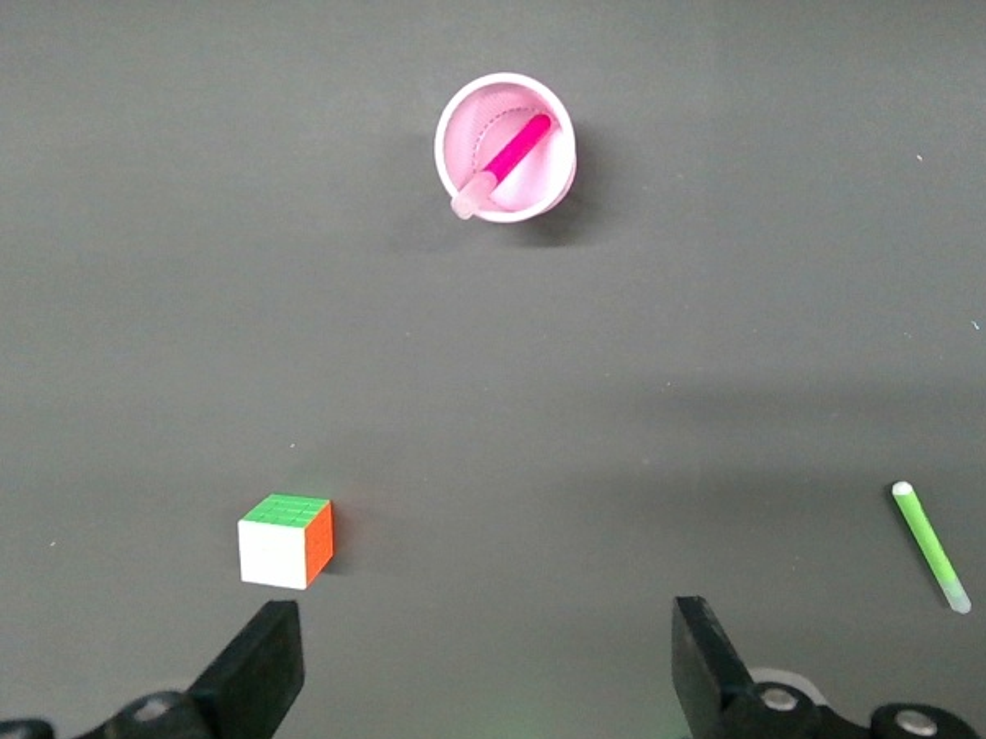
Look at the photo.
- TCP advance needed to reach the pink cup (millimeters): 286
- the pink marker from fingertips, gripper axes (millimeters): left 22; up 186; forward 288
